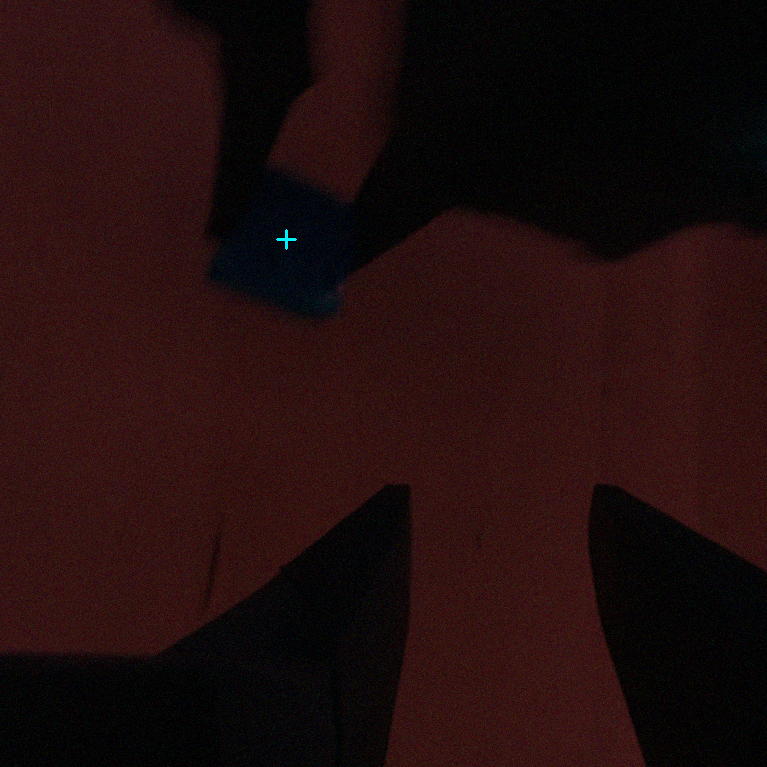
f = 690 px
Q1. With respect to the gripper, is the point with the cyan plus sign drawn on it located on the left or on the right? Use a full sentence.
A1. Relative to my fingers, the point with the cyan plus sign drawn on it is on my left.

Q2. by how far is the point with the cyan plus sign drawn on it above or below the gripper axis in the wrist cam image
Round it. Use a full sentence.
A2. For the arm to point straight at the point with the cyan plus sign drawn on it, its up/down shift in the gripper's own frame is 3cm up.

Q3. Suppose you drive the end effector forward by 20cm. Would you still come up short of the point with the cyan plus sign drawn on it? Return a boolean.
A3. False

